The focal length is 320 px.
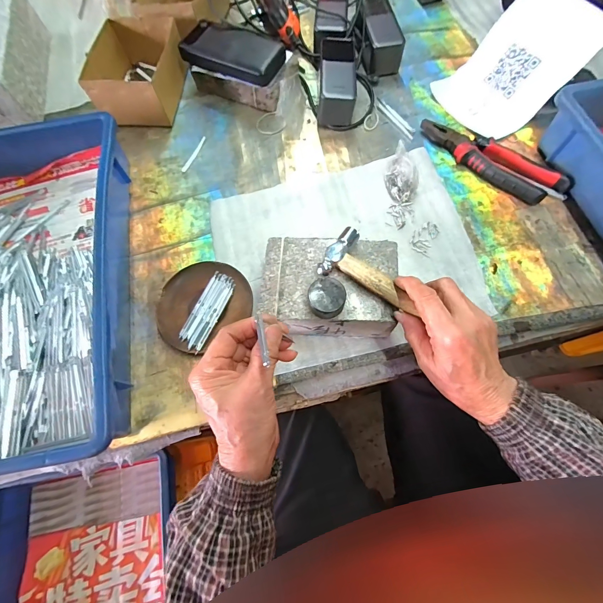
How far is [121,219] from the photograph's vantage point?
431mm

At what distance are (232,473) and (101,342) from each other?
0.19 m

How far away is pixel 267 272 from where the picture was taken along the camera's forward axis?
354 millimetres

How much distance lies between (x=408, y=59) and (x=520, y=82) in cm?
19.7

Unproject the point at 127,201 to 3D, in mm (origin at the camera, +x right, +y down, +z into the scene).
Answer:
(-250, -143, 462)

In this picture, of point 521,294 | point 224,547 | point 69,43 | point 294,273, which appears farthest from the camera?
point 69,43

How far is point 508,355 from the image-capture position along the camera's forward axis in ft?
3.08

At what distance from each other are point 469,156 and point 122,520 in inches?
32.19

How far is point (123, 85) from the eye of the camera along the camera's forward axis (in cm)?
46.5

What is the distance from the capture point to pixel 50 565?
0.54m

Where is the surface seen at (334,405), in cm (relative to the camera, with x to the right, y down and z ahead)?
(8.9, 28.2, 87.4)

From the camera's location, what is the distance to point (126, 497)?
1.880 ft

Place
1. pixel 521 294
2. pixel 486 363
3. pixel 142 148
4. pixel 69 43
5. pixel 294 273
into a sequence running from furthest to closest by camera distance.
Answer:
pixel 69 43 → pixel 142 148 → pixel 521 294 → pixel 294 273 → pixel 486 363

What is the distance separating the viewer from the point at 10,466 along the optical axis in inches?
11.31

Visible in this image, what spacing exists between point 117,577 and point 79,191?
2.041 ft

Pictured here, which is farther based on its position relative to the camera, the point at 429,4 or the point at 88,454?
the point at 429,4

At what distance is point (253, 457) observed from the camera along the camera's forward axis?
0.24 meters

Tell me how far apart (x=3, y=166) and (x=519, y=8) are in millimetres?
794

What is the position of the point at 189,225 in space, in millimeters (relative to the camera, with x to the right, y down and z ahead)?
(-157, -106, 450)

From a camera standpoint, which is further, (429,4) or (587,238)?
(429,4)

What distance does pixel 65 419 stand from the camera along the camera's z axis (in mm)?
355

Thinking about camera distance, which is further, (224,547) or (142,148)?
(142,148)

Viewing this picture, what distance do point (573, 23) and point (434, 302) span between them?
496 millimetres
